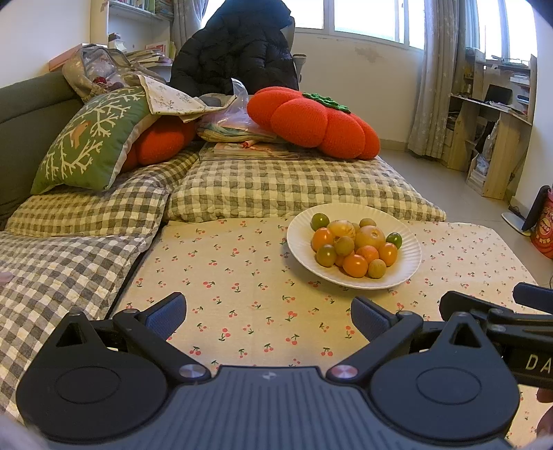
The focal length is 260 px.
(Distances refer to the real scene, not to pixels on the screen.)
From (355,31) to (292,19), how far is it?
1137 mm

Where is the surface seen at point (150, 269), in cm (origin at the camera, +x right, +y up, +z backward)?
(-19.2, -5.2, -38.4)

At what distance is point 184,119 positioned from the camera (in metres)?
0.575

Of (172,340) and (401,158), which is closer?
(172,340)

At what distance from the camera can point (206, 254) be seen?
41.4cm

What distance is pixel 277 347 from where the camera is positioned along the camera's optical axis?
28.1 centimetres

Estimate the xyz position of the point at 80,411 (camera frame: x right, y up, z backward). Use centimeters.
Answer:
(-4.3, -3.9, -3.6)

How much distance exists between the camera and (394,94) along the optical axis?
1961mm

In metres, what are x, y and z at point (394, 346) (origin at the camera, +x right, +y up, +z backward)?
(0.039, -0.034, -0.068)

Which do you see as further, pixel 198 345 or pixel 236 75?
pixel 236 75

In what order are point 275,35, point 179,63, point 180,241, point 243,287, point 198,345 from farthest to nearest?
point 275,35
point 179,63
point 180,241
point 243,287
point 198,345

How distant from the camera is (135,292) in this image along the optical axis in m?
0.343

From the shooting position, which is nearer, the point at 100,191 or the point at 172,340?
the point at 172,340

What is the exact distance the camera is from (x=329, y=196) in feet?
1.612

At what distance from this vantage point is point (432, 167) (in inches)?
75.38

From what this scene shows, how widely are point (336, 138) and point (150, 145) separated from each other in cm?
44.8

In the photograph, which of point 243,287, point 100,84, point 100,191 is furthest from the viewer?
point 100,84

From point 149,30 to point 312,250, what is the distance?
234.7 centimetres

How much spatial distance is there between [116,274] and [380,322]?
351 millimetres

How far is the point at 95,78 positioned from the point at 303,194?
88.2 centimetres

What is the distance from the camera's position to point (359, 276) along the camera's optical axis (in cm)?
33.2

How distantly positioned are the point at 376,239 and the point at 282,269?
152 mm

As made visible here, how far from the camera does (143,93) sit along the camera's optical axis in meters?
0.514
